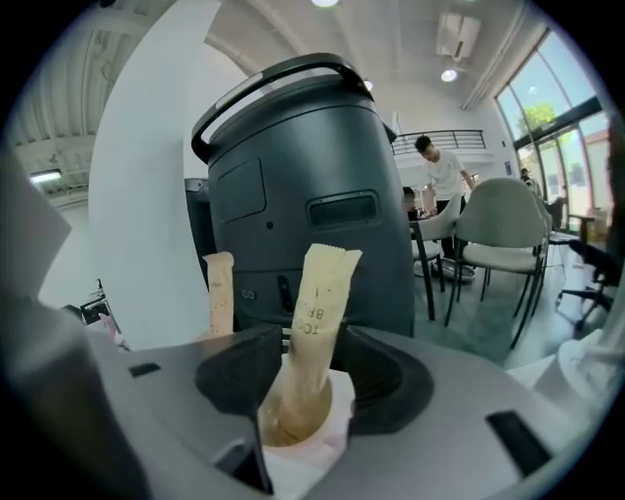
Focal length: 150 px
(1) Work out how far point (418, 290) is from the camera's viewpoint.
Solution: 1142 millimetres.
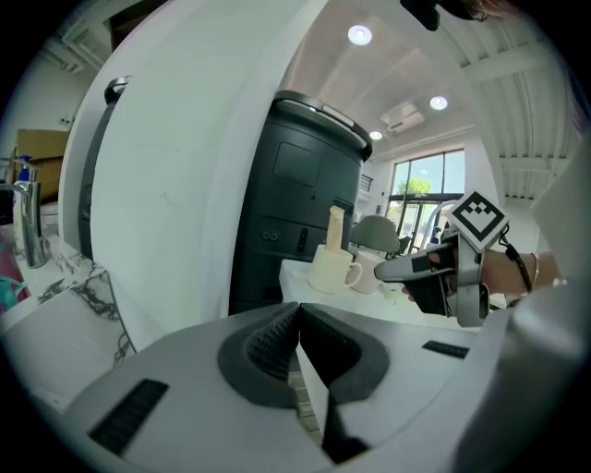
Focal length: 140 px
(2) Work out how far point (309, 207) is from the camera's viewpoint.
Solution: 477 millimetres.
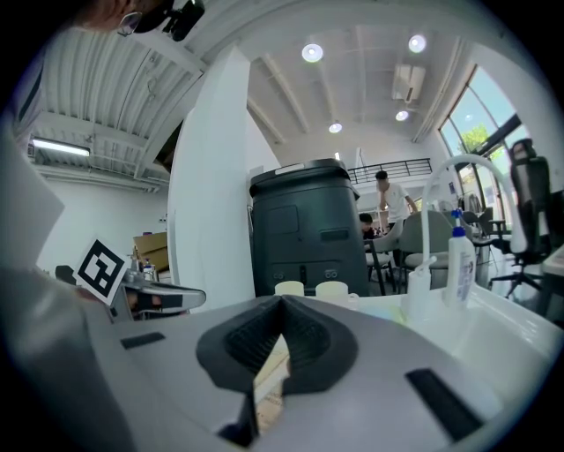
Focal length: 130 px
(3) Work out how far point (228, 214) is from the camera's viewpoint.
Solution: 498 millimetres.
